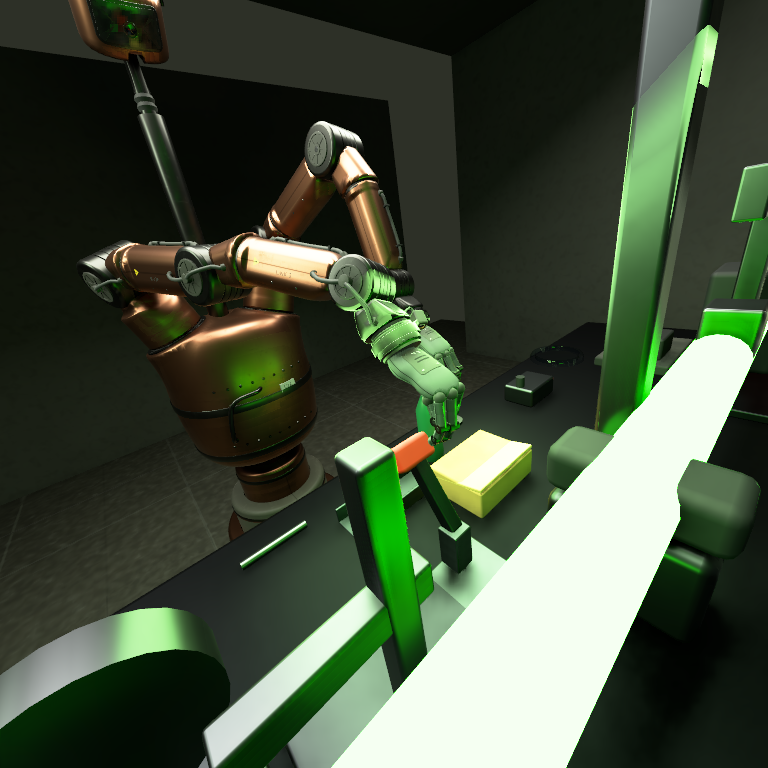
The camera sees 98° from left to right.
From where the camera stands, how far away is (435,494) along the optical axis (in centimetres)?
49.2

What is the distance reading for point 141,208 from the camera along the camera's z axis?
95.73 inches

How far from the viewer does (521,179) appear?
2638 millimetres

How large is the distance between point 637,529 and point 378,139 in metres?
4.232

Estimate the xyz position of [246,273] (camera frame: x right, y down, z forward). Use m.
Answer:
(-0.201, -0.162, 0.485)

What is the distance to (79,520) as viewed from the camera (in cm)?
202.5

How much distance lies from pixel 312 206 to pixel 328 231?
2.918m

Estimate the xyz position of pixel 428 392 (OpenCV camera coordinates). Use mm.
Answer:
(50, 10, 376)

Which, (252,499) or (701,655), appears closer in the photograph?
(701,655)

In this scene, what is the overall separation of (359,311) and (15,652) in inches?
81.49

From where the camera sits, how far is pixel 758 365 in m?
0.849

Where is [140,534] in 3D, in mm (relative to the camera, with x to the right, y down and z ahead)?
(-1346, 832, 1835)

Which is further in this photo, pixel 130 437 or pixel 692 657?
pixel 130 437

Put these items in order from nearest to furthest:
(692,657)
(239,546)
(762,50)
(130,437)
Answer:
(692,657) < (239,546) < (762,50) < (130,437)

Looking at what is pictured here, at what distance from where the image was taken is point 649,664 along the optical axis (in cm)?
39.1

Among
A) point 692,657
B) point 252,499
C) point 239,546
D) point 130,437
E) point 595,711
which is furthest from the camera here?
point 130,437

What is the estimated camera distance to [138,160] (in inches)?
93.10

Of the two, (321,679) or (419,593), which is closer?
(321,679)

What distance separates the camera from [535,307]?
2929mm

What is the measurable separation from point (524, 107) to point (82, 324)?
140.48 inches

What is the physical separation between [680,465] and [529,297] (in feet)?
9.377

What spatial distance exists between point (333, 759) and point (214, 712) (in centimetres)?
14.6

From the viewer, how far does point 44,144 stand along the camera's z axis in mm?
2073
